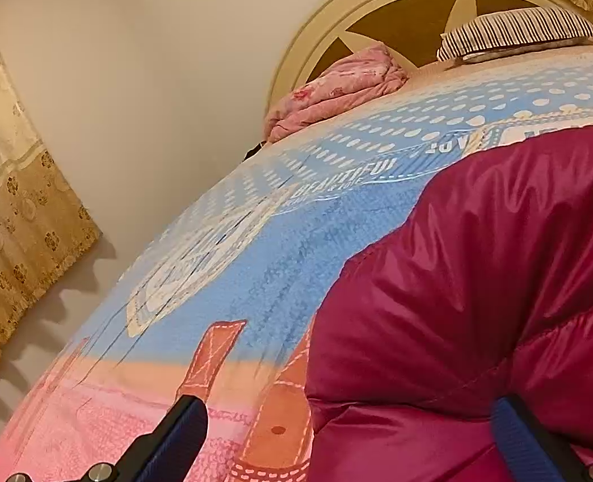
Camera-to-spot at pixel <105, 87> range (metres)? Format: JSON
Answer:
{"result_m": 1.693}
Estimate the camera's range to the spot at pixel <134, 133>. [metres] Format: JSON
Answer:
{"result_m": 1.828}
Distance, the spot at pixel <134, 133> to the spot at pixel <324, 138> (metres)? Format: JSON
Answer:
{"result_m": 1.454}
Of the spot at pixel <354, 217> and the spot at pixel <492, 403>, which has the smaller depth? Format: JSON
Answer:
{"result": "spot at pixel <492, 403>"}
